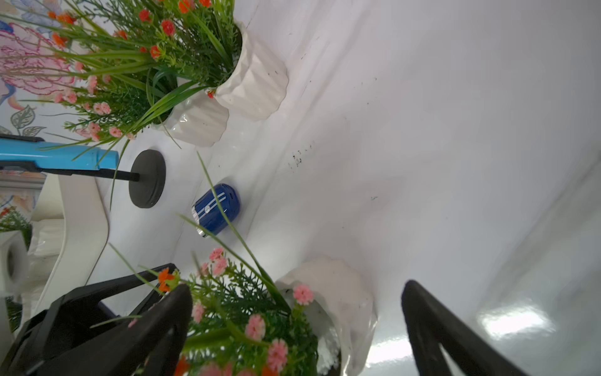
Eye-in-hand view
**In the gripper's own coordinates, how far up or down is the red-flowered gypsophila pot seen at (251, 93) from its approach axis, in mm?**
63 mm up

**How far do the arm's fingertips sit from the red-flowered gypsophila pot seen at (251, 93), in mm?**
about 217 mm

